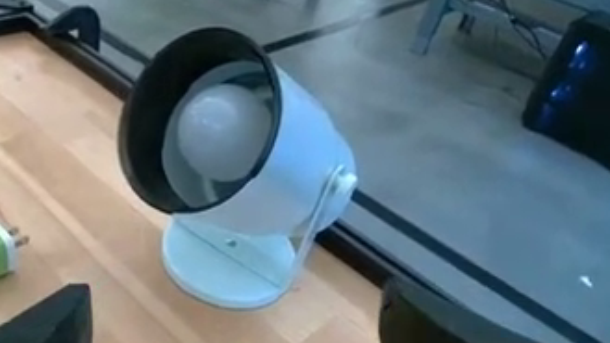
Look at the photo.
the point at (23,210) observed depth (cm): 44.2
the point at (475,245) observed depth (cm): 207.3
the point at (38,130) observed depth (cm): 52.9
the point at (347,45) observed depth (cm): 318.2
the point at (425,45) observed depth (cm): 334.5
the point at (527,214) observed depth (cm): 231.4
